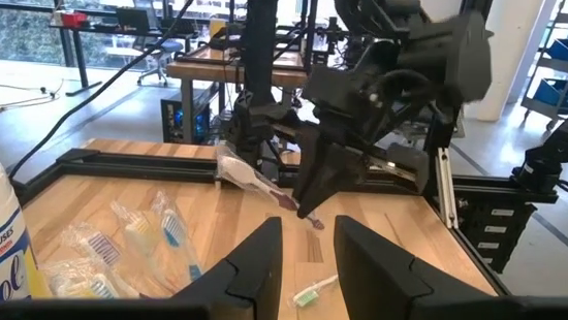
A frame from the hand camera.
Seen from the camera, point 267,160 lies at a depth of 0.7 m.
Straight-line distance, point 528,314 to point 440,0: 4.4 m.
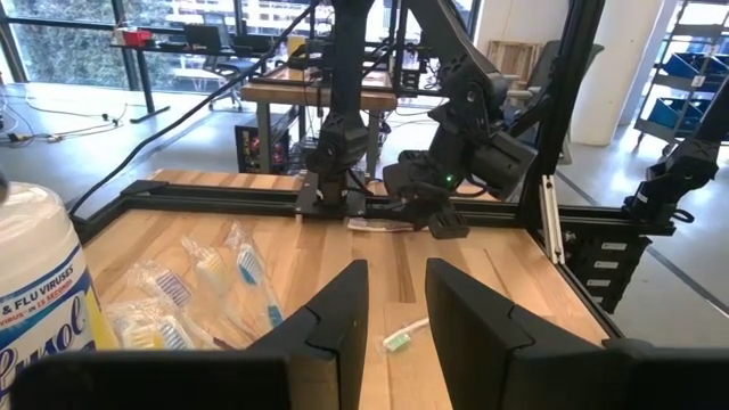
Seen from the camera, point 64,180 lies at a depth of 2.6 m.
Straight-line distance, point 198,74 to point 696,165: 4.5 m.
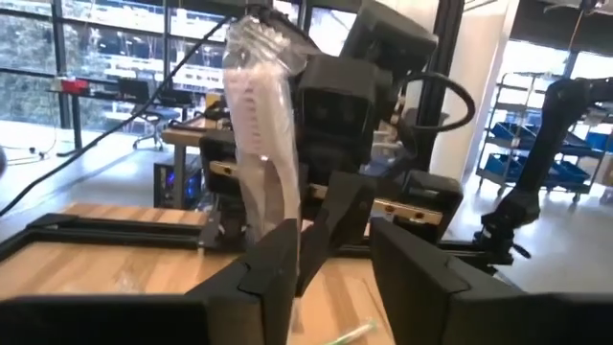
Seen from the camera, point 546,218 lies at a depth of 3.9 m.
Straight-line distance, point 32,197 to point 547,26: 6.3 m.
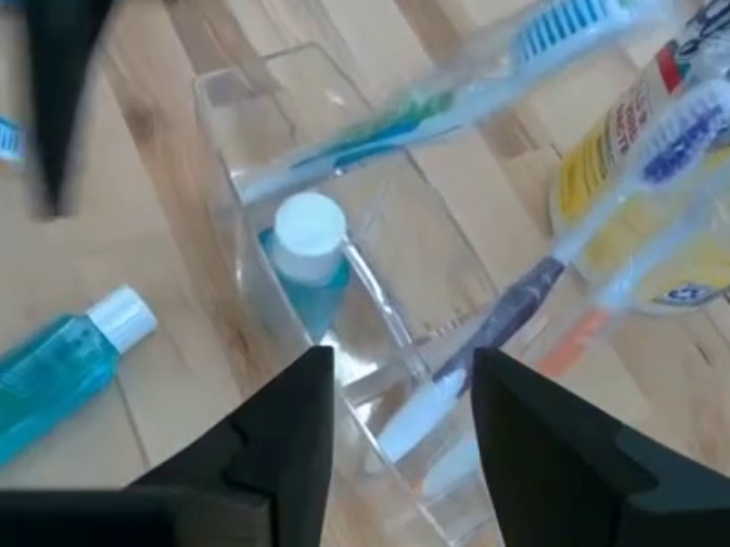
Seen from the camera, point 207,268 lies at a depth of 0.3 m.
